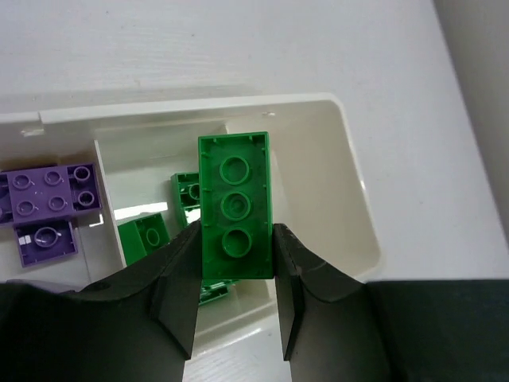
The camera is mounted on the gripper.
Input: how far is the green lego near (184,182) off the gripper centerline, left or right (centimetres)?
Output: left by 4.9 cm
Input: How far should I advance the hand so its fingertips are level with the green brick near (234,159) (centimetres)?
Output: 1.9 cm
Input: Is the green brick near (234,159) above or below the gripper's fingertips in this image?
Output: above
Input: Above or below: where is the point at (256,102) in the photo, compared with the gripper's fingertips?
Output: above
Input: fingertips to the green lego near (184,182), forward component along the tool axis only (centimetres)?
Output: 8.0 cm
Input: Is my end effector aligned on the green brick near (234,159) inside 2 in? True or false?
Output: true
